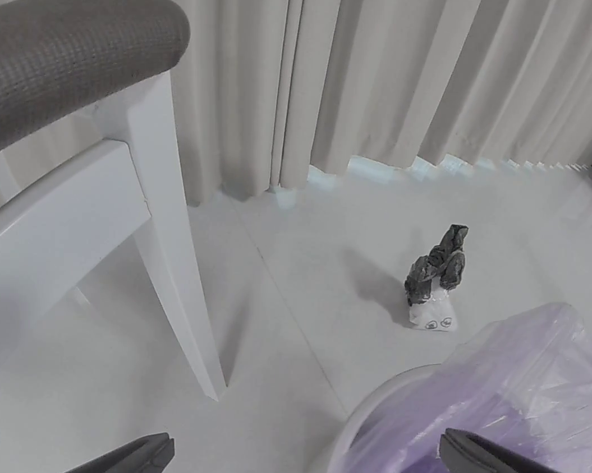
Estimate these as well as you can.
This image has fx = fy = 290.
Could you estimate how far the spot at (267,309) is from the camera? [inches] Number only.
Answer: 20.0
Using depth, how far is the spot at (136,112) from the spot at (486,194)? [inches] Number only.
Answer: 46.2
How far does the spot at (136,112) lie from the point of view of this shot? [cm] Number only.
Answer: 10.3
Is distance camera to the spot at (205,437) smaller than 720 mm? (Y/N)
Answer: Y.
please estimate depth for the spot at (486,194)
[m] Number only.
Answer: 0.982
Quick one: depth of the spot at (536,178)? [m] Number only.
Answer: 1.275
